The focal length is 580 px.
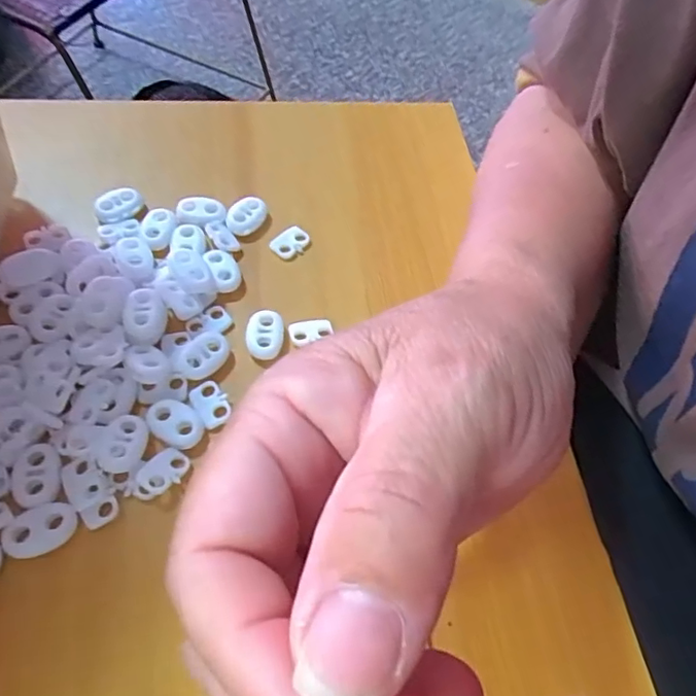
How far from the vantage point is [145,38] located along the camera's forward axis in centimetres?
125.3

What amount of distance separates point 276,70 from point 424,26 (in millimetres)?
383

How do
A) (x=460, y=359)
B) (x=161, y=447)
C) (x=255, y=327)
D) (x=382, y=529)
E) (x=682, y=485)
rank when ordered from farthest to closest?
(x=255, y=327) → (x=161, y=447) → (x=682, y=485) → (x=460, y=359) → (x=382, y=529)

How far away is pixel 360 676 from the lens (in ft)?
0.27

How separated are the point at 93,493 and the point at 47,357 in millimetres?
56

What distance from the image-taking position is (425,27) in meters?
1.34

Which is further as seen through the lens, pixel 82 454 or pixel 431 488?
pixel 82 454

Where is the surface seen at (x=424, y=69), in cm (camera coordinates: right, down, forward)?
(16.8, -60.8, 125.7)

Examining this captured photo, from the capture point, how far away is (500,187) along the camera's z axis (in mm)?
230

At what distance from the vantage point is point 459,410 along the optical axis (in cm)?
10.3

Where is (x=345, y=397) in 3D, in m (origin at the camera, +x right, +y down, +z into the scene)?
(0.000, 0.010, 0.119)

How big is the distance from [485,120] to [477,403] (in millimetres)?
1211

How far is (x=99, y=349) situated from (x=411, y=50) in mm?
1292

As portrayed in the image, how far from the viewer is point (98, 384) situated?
21.9cm

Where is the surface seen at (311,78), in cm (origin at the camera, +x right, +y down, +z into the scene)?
(-7.6, -56.4, 121.3)

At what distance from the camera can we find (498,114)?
1224mm

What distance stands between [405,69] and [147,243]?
117.3 cm

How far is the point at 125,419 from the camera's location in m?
0.21

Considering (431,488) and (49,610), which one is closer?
(431,488)

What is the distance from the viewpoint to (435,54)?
4.270ft

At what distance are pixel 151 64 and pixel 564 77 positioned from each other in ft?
4.00

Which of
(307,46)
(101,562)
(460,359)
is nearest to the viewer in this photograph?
(460,359)

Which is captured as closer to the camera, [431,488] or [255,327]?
[431,488]
